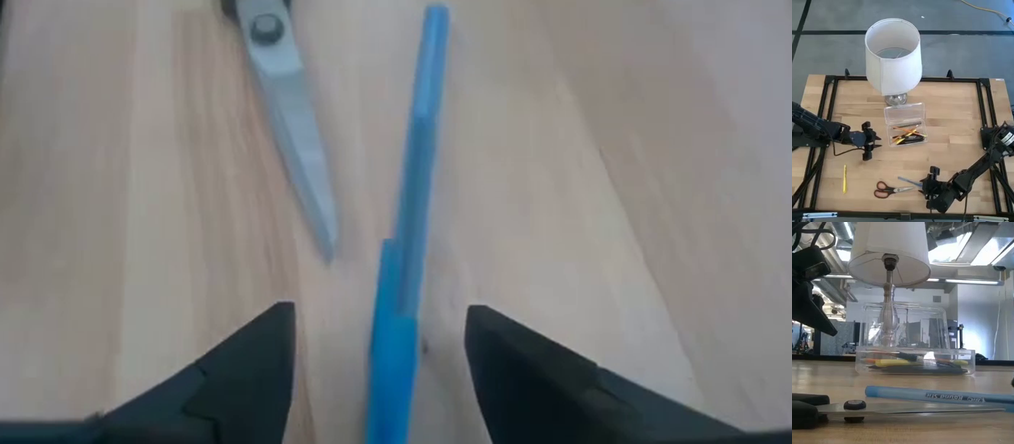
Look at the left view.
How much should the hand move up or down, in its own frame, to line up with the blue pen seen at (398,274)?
up by 0.5 centimeters
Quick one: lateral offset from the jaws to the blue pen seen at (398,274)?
right by 0.3 centimeters
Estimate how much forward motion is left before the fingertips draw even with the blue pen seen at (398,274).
1.8 centimeters
